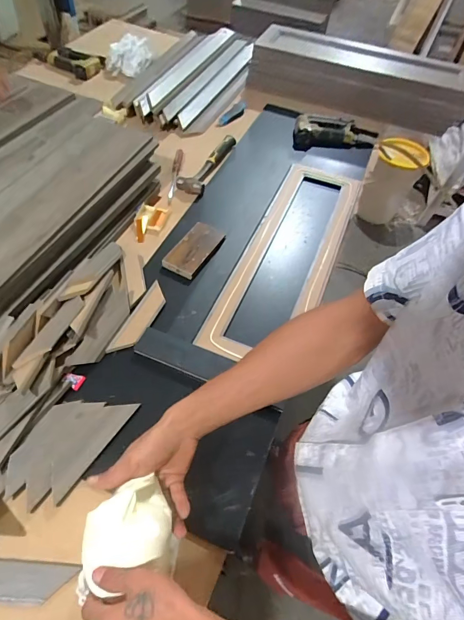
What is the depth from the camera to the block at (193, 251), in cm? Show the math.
Edges: (212, 226), (173, 273)
True size parallel to the image plane ≈ 13.7 cm
Size in pixels = √((212 - 173)² + (273 - 226)²) = 61 px
Focal length ≈ 350 px
Depth = focal length · true size / size in pixels = 350 · 13.7 / 61 = 78.6 cm
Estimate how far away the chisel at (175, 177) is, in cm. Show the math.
Edges: (180, 149), (169, 205)
True size parallel to the image plane ≈ 15.5 cm
Size in pixels = √((180 - 169)² + (205 - 149)²) = 57 px
Depth = focal length · true size / size in pixels = 350 · 15.5 / 57 = 95.2 cm
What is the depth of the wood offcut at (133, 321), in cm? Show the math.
Edges: (158, 283), (107, 353)
True size parallel to the image plane ≈ 17.0 cm
Size in pixels = √((158 - 107)² + (353 - 283)²) = 87 px
Depth = focal length · true size / size in pixels = 350 · 17.0 / 87 = 68.4 cm
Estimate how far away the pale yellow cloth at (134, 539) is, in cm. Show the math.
Edges: (153, 474), (80, 604)
True size parallel to the image plane ≈ 16.4 cm
Size in pixels = √((153 - 80)² + (604 - 474)²) = 149 px
Depth = focal length · true size / size in pixels = 350 · 16.4 / 149 = 38.5 cm
